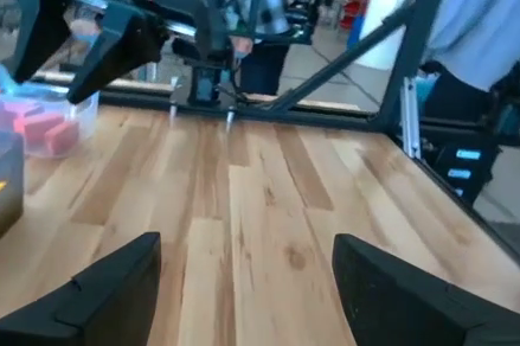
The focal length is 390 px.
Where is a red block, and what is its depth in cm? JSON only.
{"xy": [63, 135], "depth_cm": 51.4}
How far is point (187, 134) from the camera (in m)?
0.632
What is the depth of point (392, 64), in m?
0.732
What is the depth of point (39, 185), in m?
0.447
